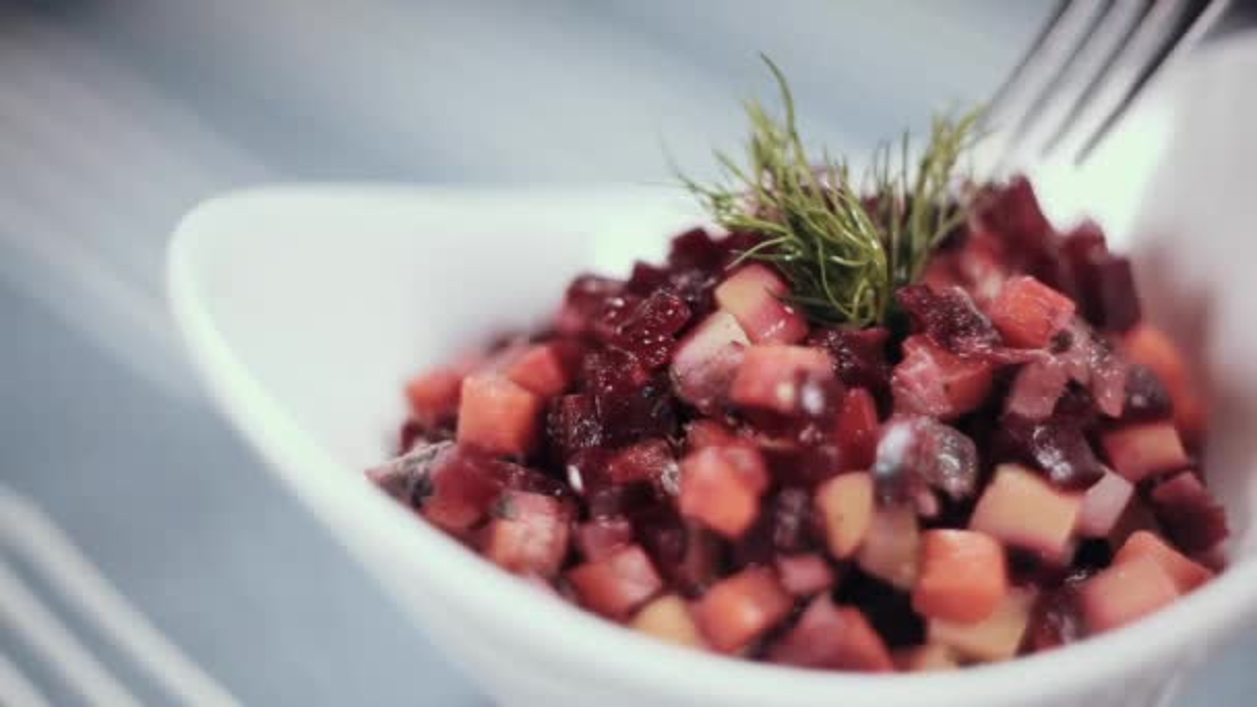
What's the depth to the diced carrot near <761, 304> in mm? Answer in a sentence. The distance from the camera to the diced carrot near <761, 304> is 217 millimeters.
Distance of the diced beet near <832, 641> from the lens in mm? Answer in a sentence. From the viewpoint of this photo, the diced beet near <832, 641> is 187 millimeters away.
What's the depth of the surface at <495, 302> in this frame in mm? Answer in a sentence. As far as I can tell, the surface at <495, 302> is 255 millimeters from the camera.
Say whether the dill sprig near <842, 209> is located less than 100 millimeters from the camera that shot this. No
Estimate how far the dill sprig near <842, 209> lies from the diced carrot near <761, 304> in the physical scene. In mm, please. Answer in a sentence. From the diced carrot near <761, 304> to the dill sprig near <842, 209> it is 18 millimeters.
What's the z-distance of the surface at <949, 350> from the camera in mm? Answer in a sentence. In this image, the depth of the surface at <949, 350> is roughly 208 millimeters.
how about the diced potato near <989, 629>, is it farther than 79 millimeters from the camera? Yes
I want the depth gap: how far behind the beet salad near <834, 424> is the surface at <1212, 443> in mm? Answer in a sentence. Compared with the beet salad near <834, 424>, the surface at <1212, 443> is farther from the lens by 36 millimeters.
